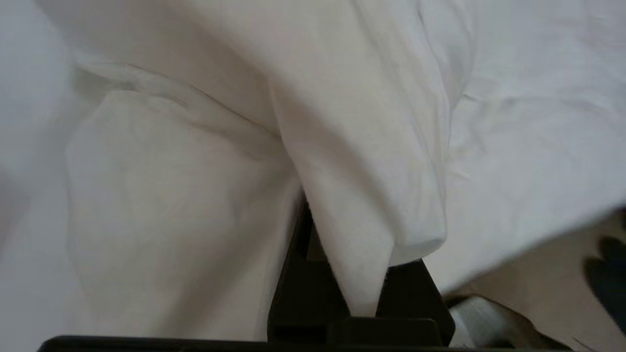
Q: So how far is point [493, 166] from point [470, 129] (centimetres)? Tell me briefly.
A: I get 5.5cm.
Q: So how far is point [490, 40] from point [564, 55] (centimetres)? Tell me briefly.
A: I get 20.7cm.
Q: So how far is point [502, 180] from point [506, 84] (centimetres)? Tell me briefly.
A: I get 14.5cm.
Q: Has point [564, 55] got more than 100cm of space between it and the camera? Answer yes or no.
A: No
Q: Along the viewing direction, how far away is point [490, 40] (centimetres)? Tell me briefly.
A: Close to 41.6cm.
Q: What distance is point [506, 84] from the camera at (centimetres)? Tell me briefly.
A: Estimated at 44.4cm.
